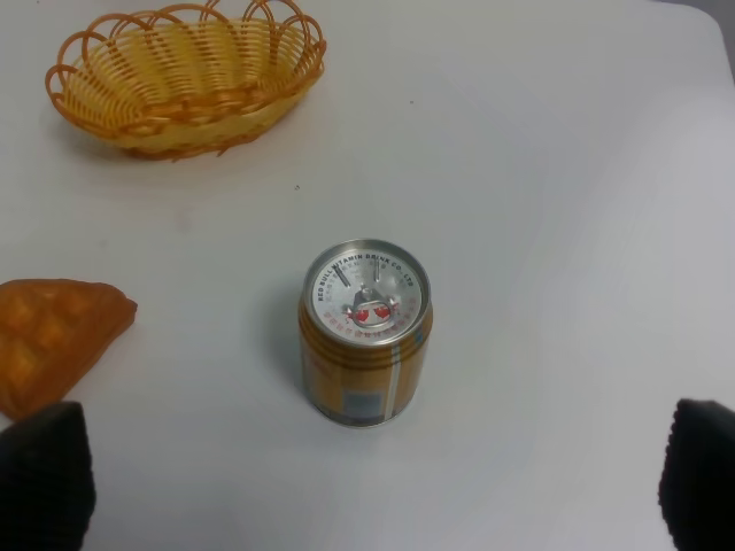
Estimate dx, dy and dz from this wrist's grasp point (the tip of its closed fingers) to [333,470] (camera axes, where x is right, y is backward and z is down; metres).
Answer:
(-0.021, -0.230, 0.067)

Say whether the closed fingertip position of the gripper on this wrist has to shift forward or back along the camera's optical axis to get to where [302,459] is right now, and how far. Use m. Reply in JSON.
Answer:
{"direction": "forward", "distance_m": 0.233}

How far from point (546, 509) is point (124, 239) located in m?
0.286

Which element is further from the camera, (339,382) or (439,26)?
(439,26)

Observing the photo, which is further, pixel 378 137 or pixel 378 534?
pixel 378 137

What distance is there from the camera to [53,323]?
36.6cm

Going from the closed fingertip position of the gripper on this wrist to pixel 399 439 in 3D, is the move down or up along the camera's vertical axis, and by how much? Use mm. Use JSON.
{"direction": "down", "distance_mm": 54}

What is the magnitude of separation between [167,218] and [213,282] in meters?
0.060

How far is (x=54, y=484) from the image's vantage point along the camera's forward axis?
4.04 inches

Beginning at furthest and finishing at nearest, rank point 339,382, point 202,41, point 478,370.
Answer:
point 202,41
point 478,370
point 339,382

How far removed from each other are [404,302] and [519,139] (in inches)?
9.62

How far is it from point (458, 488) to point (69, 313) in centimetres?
22.0

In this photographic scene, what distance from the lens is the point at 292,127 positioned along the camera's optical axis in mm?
498

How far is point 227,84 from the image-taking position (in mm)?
501

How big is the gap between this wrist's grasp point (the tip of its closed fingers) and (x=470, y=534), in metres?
0.238

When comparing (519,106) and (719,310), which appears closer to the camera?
(719,310)

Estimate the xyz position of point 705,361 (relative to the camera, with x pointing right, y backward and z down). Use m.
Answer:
(0.190, -0.400, 0.048)

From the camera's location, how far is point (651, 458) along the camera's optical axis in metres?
0.362

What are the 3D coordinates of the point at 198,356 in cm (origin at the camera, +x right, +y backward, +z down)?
(-9.5, -38.6, 4.4)

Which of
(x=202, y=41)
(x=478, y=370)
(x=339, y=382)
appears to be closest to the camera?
(x=339, y=382)

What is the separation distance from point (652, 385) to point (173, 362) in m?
0.263

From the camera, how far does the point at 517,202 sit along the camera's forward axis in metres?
0.466

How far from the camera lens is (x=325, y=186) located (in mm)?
465

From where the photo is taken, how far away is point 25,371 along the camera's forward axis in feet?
1.156

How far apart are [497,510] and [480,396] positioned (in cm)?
6.1

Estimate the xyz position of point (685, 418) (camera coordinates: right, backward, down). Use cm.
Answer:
(5.2, -11.7, 2.4)

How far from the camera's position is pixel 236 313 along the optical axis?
40.3 cm
